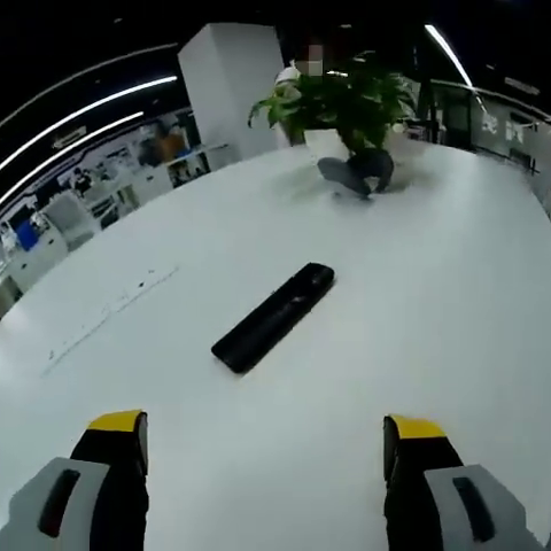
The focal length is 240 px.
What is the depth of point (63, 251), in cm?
152.1
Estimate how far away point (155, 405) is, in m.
0.20
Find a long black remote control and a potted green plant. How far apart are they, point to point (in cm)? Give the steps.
Long black remote control: pixel (272, 317), depth ~ 23.8 cm
Potted green plant: pixel (346, 98), depth ~ 36.0 cm
Gap in the image plane ~ 45.0 cm
Depth gap = 36.0 - 23.8 = 12.2 cm
Distance = sqrt(gap in the image plane**2 + depth gap**2) = sqrt(45.0**2 + 12.2**2) = 46.6 cm
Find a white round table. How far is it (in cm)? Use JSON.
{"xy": [440, 287], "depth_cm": 23.1}
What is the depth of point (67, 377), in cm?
23.7
